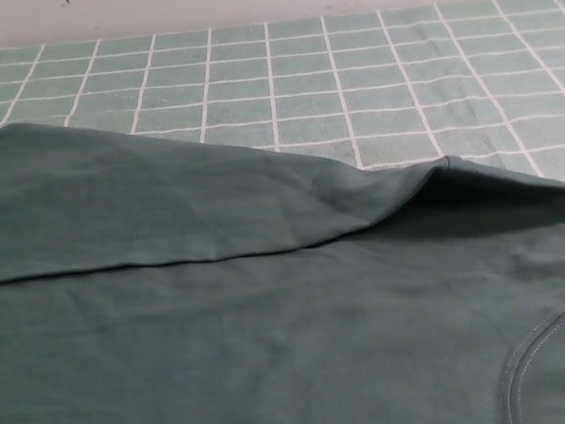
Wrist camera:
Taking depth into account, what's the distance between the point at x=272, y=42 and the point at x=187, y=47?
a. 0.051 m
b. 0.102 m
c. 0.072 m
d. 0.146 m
c. 0.072 m
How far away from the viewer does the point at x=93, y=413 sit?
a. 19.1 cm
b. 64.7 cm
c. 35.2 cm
c. 35.2 cm
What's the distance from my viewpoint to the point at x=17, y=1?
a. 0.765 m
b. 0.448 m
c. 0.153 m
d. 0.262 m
a. 0.765 m
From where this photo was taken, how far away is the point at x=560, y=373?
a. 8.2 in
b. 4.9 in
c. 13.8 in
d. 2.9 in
c. 13.8 in
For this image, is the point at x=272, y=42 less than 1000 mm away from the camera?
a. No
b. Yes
b. Yes
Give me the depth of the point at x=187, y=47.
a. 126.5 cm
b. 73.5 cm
b. 73.5 cm
